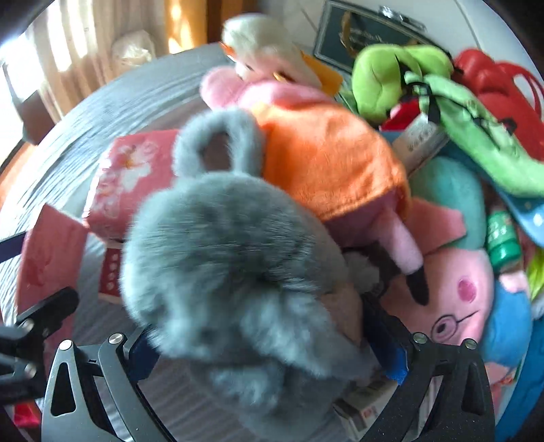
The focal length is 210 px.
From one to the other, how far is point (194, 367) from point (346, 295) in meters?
0.067

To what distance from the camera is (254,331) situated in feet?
0.198

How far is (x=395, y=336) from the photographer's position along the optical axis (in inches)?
2.60

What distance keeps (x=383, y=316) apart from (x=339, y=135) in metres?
0.086

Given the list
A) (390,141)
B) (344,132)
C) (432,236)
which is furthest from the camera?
(390,141)

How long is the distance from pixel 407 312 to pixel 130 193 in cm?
18.8

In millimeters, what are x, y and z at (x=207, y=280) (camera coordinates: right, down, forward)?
(-18, 14, 60)

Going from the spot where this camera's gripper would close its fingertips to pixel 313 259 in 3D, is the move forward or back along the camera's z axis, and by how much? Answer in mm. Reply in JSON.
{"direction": "back", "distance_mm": 62}

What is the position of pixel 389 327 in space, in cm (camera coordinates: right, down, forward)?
(5.3, 4.1, 7.3)

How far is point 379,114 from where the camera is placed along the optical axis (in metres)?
0.202

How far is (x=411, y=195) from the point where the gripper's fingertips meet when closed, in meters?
0.126

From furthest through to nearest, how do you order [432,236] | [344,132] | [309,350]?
[432,236] > [344,132] > [309,350]

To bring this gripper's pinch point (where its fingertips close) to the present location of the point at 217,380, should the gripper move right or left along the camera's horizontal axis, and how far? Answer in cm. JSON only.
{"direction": "left", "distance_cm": 2.0}

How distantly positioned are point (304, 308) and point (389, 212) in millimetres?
66

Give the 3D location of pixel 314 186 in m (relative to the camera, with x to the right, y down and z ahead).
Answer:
(0.020, -0.019, 0.086)

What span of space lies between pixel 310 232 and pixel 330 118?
0.060 m

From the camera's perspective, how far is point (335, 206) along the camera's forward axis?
0.271 feet

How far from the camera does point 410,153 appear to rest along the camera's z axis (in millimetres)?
134

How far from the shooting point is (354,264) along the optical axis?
3.96 inches

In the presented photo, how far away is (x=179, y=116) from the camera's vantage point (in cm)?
21.5

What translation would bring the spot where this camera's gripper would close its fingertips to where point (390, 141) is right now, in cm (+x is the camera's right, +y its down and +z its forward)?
(11.1, -12.0, 2.6)

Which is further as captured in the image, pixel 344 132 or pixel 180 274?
pixel 344 132

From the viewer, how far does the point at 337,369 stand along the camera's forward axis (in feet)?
0.198

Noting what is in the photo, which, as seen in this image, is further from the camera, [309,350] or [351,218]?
[351,218]

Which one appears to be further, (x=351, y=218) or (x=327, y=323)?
(x=351, y=218)

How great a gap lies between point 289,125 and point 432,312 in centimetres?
13.7

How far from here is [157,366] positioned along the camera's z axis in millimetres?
111
